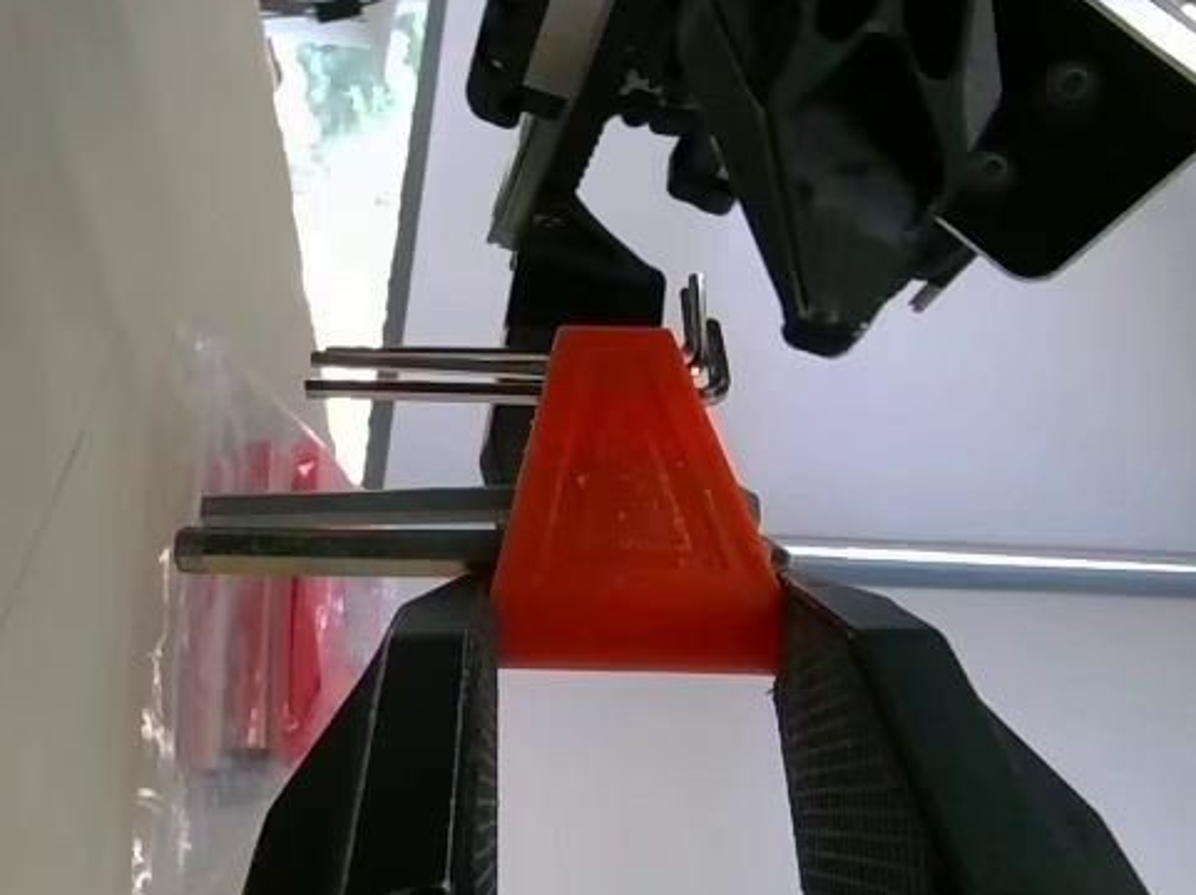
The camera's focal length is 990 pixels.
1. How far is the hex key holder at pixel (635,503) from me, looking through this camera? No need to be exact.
approximately 0.10 meters
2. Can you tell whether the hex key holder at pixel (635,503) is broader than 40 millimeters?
no
